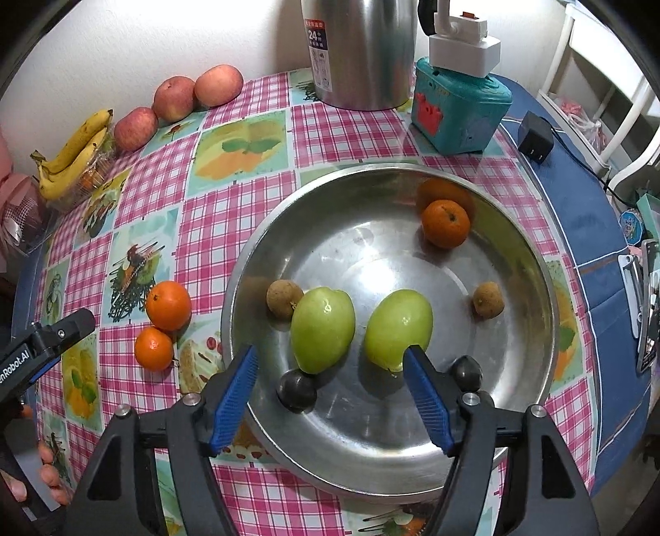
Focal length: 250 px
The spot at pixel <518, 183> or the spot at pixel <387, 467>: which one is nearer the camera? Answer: The spot at pixel <387, 467>.
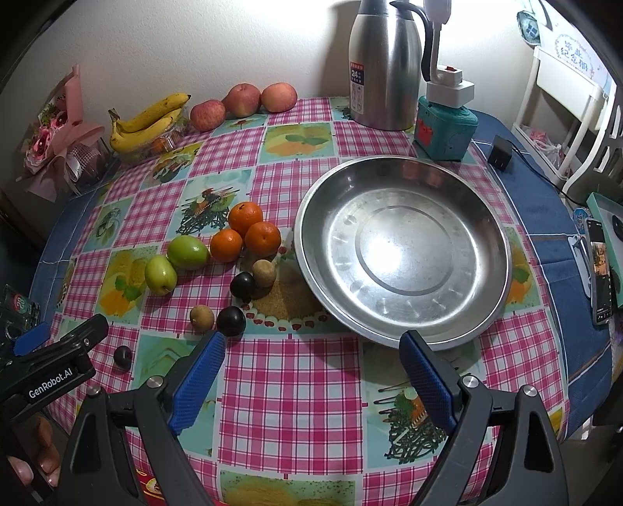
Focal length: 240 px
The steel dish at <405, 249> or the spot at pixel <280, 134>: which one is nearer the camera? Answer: The steel dish at <405, 249>.
